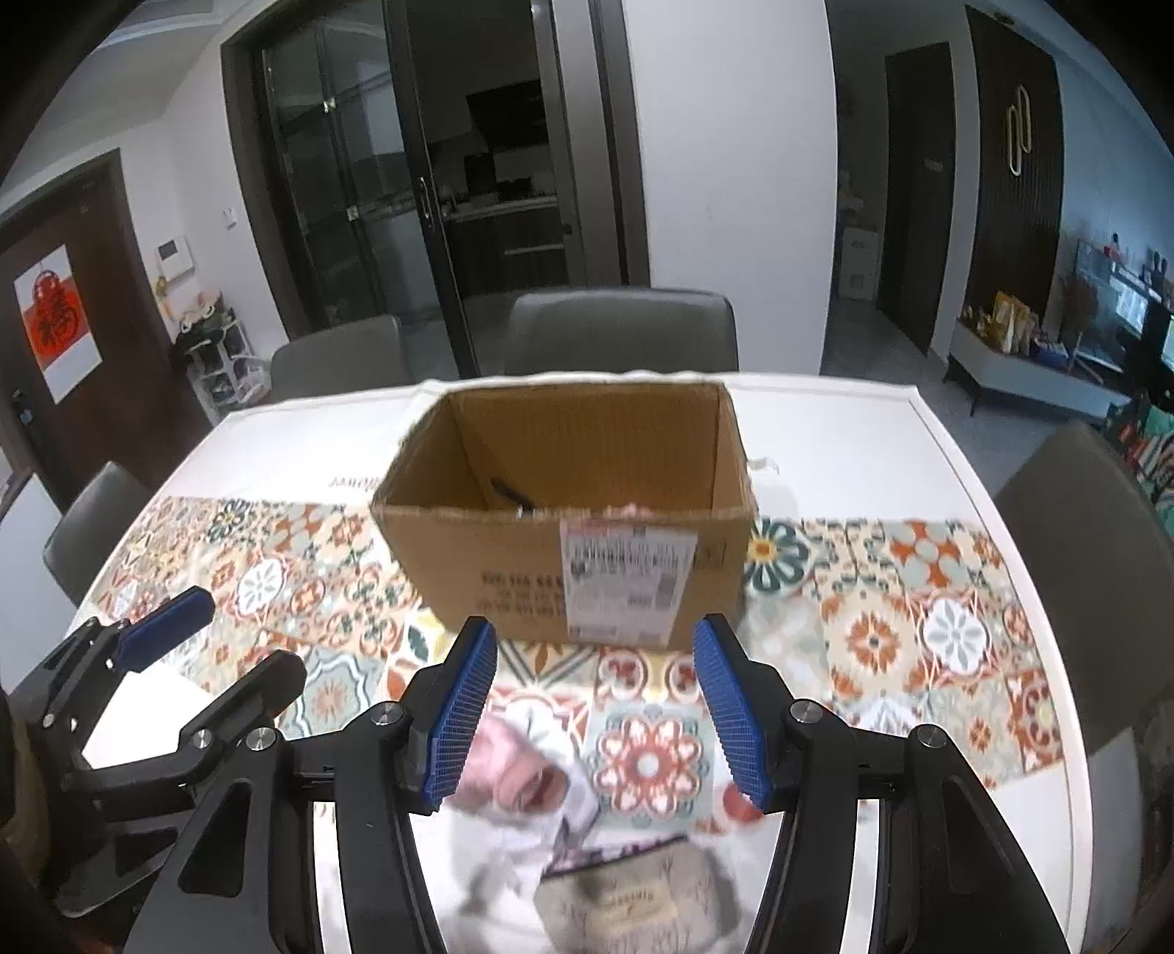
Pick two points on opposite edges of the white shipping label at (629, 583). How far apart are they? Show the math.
Physical size ≈ 7.3 cm
Edge pixels: (564, 579), (684, 588)
Size in the image = √((684 - 564)² + (588 - 579)²) = 120 px
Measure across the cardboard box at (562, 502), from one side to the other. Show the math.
Physical size ≈ 19.9 cm
Edge pixels: (560, 641), (564, 383)
Size in the image = √((564 - 560)² + (641 - 383)²) = 258 px
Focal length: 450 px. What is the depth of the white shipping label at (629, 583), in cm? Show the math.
Depth = focal length × physical size / size in the image = 450 × 7.3 / 120 = 27.4 cm
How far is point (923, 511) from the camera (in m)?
0.398
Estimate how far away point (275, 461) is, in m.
0.622
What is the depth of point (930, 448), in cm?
46.9
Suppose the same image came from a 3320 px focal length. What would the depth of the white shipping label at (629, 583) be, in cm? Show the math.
Depth = focal length × physical size / size in the image = 3320 × 7.3 / 120 = 202.0 cm
